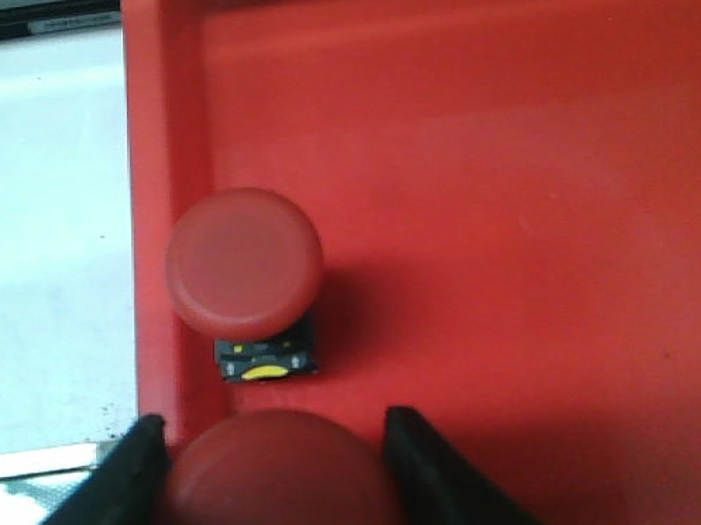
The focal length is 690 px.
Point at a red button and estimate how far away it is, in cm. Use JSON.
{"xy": [243, 253], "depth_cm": 16.4}
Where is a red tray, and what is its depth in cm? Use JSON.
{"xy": [497, 140], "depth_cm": 25.2}
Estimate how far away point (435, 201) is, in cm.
24.7
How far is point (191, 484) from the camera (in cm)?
9.8
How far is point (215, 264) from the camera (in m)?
0.16
